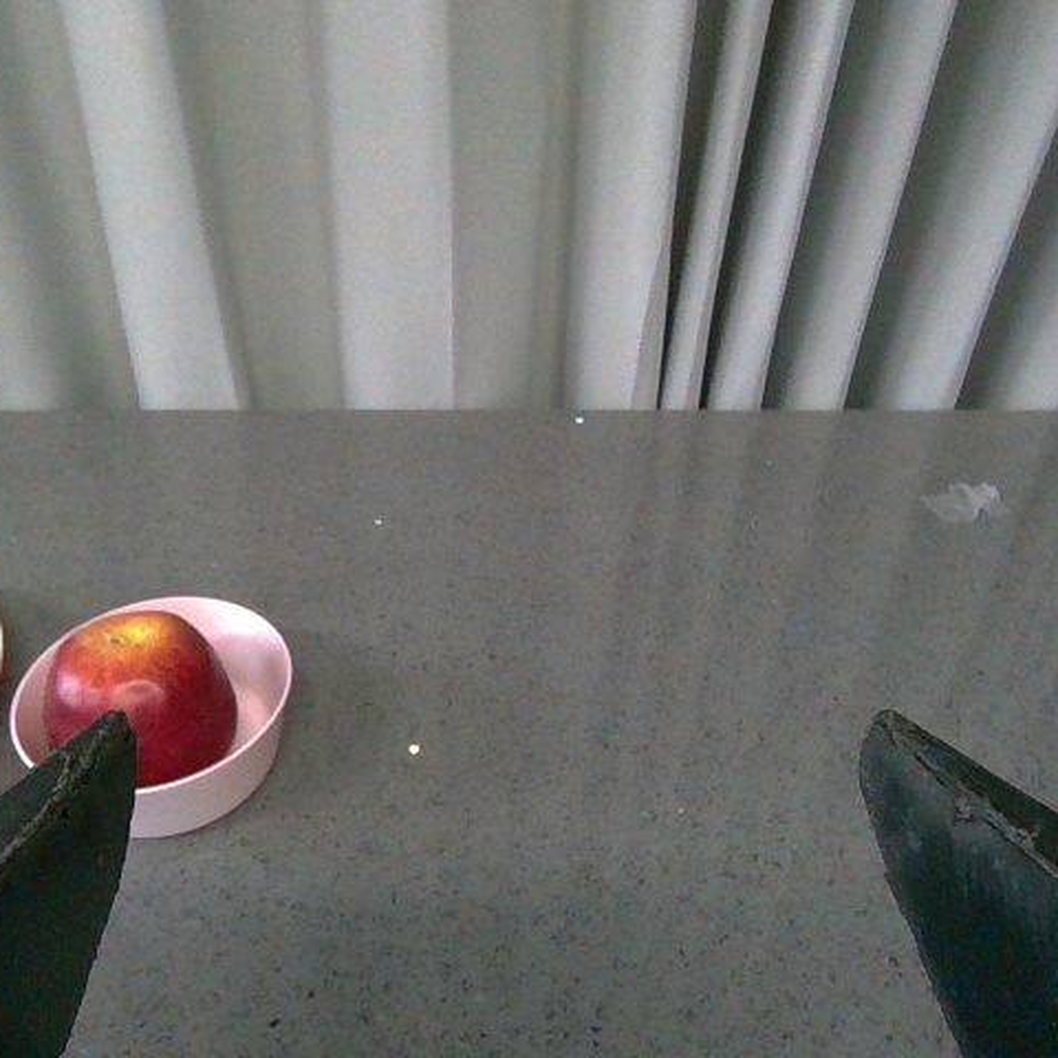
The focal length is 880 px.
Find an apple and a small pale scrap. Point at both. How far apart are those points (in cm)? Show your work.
Apple: at (144, 662), depth: about 35.3 cm
Small pale scrap: at (962, 501), depth: about 60.1 cm
Gap across the image: about 48.9 cm
Depth gap = 60.1 - 35.3 = 24.8 cm
Straight-line distance = sqrt(gap across the image^2 + depth gap^2) = sqrt(48.9^2 + 24.8^2) = 54.8 cm
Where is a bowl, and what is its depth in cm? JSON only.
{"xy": [252, 649], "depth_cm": 42.2}
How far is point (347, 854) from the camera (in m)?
0.363
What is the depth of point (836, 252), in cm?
63.7
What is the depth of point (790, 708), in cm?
43.3
